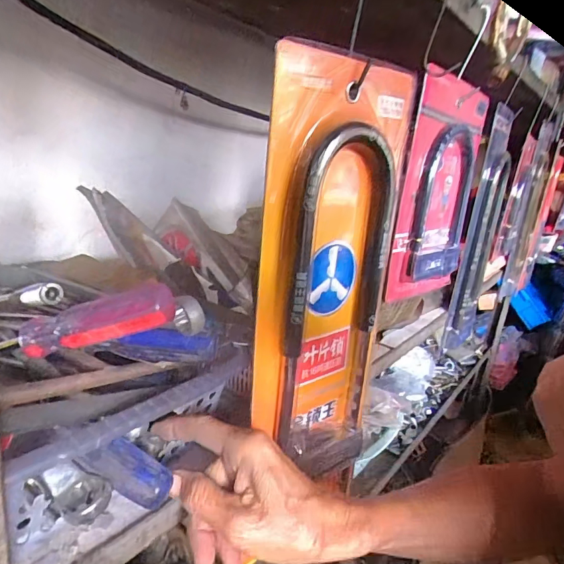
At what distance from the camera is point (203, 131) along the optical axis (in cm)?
71.9

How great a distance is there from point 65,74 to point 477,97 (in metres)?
0.509

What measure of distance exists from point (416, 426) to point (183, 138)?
691mm

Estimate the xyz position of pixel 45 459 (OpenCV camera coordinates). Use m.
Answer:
(-0.116, 0.087, 0.216)

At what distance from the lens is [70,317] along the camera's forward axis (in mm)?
273

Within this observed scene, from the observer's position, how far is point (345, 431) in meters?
0.413

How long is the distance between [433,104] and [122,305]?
0.412 meters

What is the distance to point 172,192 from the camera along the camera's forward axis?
716 millimetres

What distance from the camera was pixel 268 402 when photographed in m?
0.344

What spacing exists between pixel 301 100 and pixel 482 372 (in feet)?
4.308

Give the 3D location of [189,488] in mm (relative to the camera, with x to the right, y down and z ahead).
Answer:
(-58, 130, 278)

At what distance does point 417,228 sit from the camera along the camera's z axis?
51.9 cm

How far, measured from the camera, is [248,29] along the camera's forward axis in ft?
2.006

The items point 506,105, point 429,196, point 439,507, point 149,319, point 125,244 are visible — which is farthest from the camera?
point 506,105

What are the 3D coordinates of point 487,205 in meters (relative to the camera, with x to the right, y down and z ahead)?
(0.348, -0.130, 0.749)

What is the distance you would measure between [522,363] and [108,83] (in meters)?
1.809

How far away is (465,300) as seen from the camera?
2.575 feet

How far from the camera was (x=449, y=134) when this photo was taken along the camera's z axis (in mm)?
505

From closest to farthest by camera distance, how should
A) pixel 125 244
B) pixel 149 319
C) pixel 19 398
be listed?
pixel 19 398
pixel 149 319
pixel 125 244

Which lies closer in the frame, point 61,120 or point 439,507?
point 439,507

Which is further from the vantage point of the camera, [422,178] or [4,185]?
[4,185]

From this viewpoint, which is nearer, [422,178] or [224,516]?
[224,516]

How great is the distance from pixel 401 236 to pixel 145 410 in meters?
0.358
